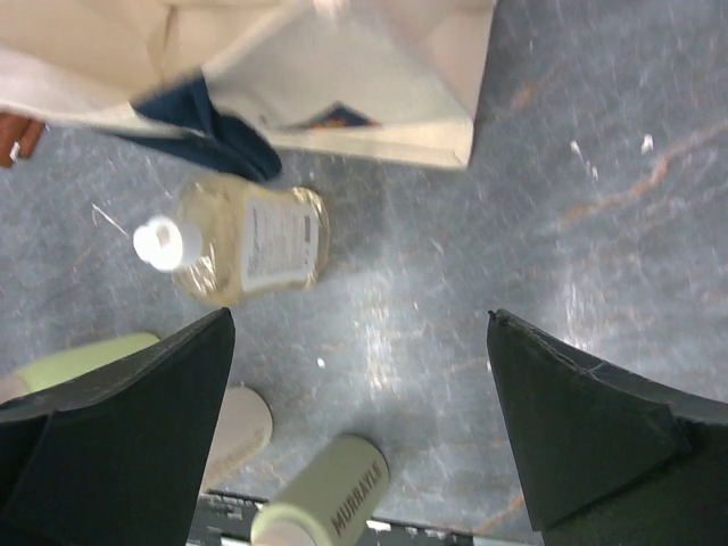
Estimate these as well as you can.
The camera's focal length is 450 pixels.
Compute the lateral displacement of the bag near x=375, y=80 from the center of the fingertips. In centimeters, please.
Right: 0.8 cm.
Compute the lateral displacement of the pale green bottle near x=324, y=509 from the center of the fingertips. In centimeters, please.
Left: 2.6 cm.
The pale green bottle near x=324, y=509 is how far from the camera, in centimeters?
31.7 cm.
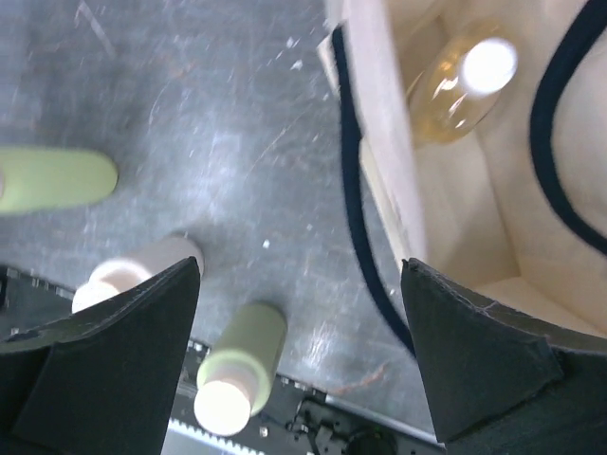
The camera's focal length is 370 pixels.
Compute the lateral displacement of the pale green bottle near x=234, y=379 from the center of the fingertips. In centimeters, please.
Left: 5.5 cm.
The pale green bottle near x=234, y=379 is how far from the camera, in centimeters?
30.8 cm.
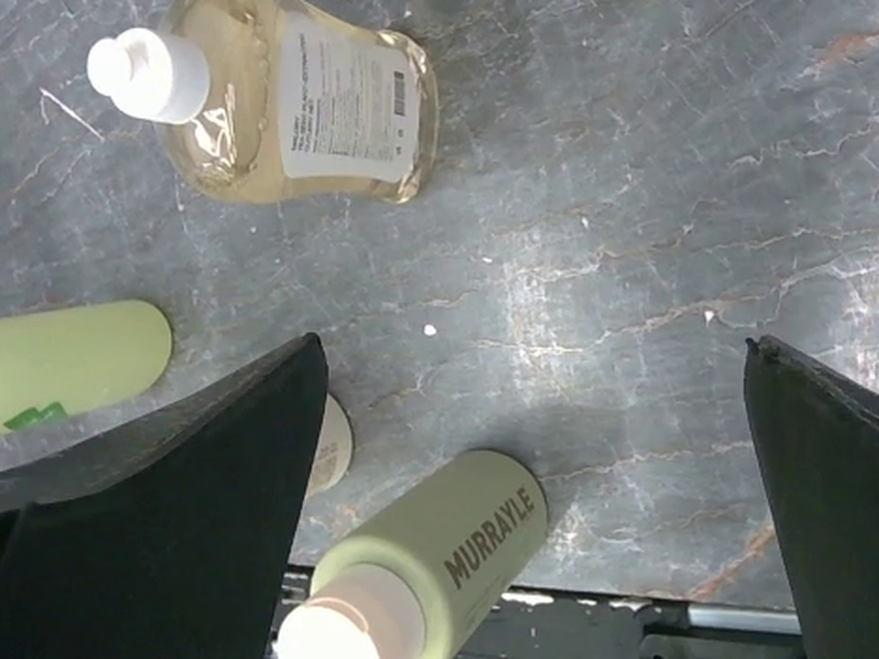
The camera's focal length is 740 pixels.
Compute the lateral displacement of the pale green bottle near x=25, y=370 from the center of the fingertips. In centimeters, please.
Left: 27.9 cm.
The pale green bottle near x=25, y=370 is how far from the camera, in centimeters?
39.6 cm.
